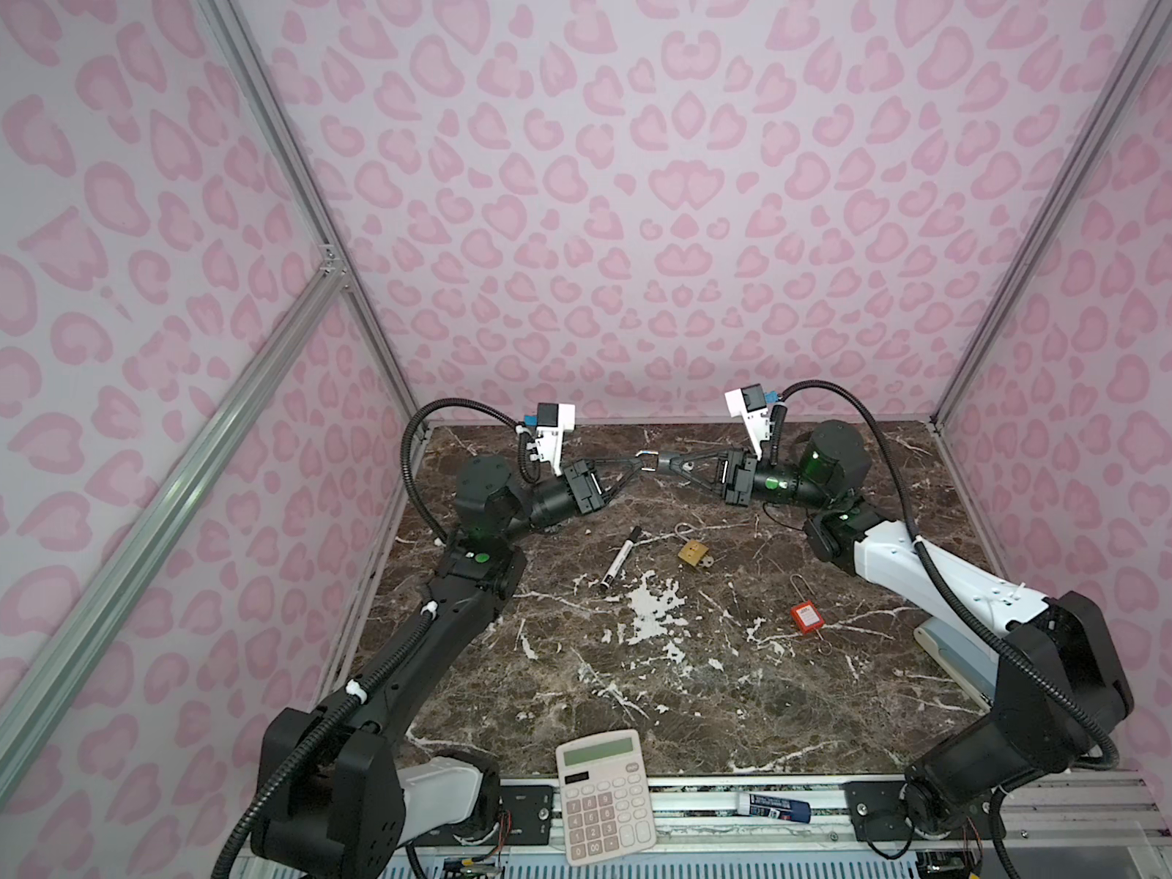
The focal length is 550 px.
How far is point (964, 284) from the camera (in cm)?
102.1
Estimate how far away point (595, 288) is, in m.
1.022
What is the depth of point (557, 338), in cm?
110.3
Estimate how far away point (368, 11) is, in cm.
71.9
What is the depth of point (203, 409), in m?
0.691
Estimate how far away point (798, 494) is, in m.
0.666
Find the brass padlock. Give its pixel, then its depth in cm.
(694, 551), 100.1 cm
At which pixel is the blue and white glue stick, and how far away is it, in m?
(764, 806), 0.736 m
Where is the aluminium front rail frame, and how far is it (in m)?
(1095, 825), 0.739 m
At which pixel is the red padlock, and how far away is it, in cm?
(806, 616), 92.0 cm
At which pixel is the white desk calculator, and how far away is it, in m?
(606, 811), 0.733 m
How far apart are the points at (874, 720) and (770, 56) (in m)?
0.970
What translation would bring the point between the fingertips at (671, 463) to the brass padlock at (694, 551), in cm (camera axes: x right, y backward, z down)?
5.2, -30.1, 15.9
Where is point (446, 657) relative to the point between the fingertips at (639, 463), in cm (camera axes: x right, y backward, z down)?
-18.0, 18.0, 18.6
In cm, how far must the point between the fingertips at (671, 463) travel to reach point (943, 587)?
33.4
